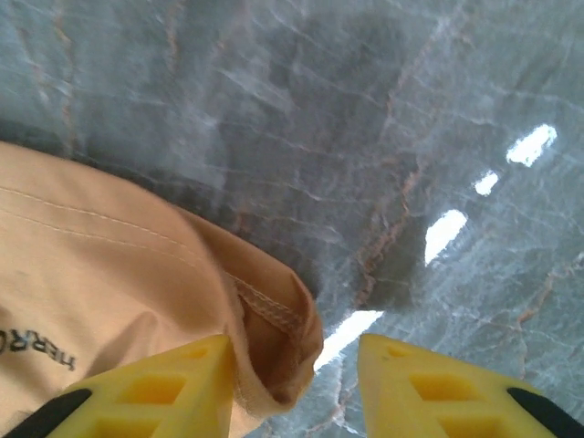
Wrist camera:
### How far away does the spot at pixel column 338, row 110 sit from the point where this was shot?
Relative to the camera, the spot at pixel column 338, row 110 sits at a depth of 8.4 centimetres.

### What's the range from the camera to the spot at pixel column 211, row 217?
The range from the camera to the spot at pixel column 211, row 217 is 9.7 centimetres.

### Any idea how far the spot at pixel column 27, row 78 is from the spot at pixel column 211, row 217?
The spot at pixel column 27, row 78 and the spot at pixel column 211, row 217 sit about 5.6 centimetres from each other.

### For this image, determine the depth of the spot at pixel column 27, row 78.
The spot at pixel column 27, row 78 lies at roughly 8.8 centimetres from the camera.

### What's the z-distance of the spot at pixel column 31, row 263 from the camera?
From the viewpoint of this photo, the spot at pixel column 31, row 263 is 10.3 centimetres away.

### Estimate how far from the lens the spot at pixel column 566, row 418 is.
The camera depth at the spot at pixel column 566, row 418 is 5.6 centimetres.

